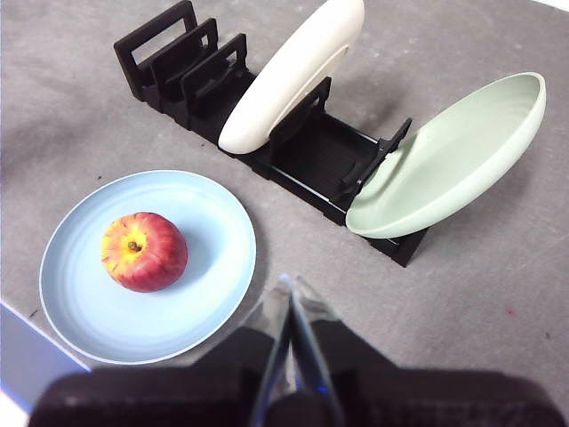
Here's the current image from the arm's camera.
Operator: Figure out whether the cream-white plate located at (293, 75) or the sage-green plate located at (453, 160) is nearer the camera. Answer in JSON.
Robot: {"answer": "cream-white plate"}
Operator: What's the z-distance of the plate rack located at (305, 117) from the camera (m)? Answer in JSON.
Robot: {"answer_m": 0.456}
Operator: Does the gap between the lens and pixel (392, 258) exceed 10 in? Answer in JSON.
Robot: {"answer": true}
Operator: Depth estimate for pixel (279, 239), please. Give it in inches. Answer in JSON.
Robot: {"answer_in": 16.6}
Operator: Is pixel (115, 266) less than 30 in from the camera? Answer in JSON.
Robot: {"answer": true}
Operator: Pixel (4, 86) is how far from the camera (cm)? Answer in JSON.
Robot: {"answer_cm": 53.0}
